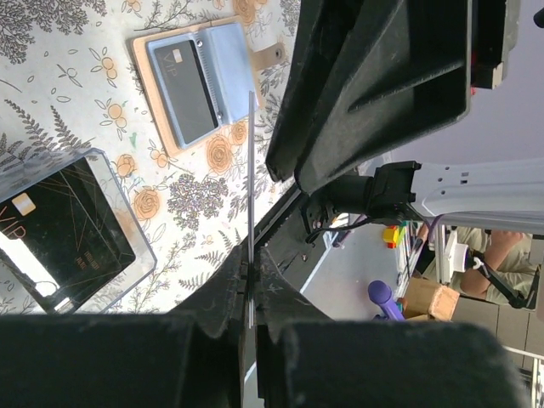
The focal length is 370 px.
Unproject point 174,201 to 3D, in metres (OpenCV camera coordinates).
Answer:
(-0.093, -0.003, 0.347)

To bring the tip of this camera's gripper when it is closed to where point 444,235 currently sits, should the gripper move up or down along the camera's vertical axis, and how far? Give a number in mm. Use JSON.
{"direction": "down", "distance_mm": 100}

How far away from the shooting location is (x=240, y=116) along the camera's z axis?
1.340ft

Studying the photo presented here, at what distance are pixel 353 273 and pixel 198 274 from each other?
43.9 centimetres

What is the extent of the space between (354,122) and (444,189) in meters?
0.383

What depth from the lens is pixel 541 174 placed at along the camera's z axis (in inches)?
16.11

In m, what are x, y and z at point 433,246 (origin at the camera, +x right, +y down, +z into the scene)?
(0.645, 0.172, 1.483)

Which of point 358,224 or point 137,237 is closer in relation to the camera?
point 137,237

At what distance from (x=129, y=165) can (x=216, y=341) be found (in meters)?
0.289

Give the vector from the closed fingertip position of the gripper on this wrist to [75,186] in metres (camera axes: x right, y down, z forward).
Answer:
(-0.114, -0.031, 0.073)

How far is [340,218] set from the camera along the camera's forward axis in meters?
0.653

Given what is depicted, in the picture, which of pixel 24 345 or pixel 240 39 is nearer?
pixel 24 345

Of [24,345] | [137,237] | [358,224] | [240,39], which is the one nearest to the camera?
[24,345]

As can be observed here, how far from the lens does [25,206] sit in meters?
0.199

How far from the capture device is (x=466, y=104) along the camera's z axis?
0.500 feet

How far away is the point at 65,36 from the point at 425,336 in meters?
0.301

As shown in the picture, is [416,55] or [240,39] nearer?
[416,55]

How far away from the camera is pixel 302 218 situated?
55.0cm

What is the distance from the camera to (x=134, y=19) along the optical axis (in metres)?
0.297

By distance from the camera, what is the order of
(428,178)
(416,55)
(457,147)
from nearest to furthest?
(416,55) → (428,178) → (457,147)

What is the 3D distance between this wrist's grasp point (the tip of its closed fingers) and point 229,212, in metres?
0.269

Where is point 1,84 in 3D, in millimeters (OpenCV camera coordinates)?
(-171, -76, 222)

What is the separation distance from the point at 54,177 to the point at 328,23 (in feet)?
0.572

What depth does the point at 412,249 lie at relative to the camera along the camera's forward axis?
3.719 feet

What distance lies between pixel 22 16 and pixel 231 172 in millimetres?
235

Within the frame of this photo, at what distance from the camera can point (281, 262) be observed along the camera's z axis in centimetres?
51.4

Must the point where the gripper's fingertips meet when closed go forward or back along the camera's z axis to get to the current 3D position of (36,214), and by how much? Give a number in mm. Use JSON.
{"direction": "forward", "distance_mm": 55}
